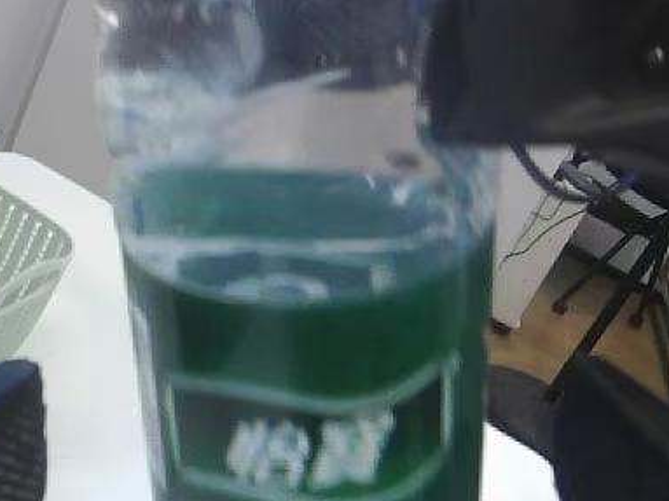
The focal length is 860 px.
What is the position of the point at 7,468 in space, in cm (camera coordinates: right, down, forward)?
(-4.0, 2.6, 10.5)

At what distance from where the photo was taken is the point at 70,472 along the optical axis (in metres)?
0.489

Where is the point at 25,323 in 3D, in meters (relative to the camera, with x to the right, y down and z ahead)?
(-0.183, 0.043, 0.503)

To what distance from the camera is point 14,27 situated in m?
1.811

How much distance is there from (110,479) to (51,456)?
36 mm

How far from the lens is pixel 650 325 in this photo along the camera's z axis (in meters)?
3.089

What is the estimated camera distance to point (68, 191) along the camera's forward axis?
0.796 metres

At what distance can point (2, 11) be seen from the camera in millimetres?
1743

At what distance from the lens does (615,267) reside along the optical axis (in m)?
2.859

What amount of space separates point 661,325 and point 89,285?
8.978 feet

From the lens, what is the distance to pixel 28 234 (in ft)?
1.781

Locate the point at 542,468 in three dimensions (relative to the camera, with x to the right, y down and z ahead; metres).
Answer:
(0.172, 0.180, 0.744)

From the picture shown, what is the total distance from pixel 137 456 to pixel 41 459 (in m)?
0.426

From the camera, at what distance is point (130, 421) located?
0.549 metres

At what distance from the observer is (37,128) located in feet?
6.588

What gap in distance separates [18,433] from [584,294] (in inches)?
120.01
